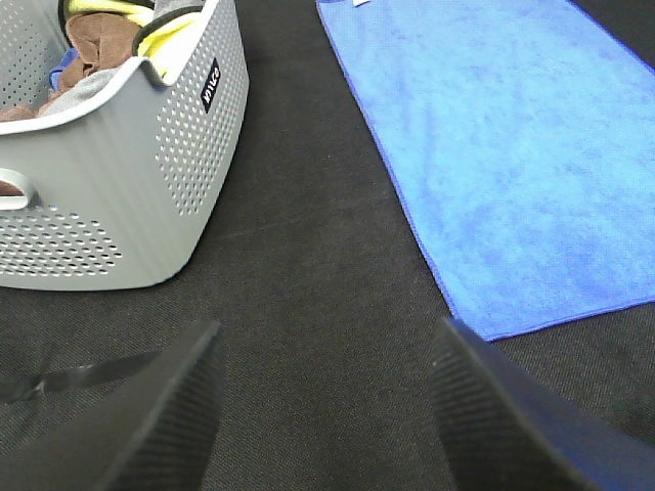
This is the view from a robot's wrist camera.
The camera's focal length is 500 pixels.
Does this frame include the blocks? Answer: No
Where in the image can you see any cloths? It may not be in the frame, in which case answer "N/A". Answer: <97, 46>
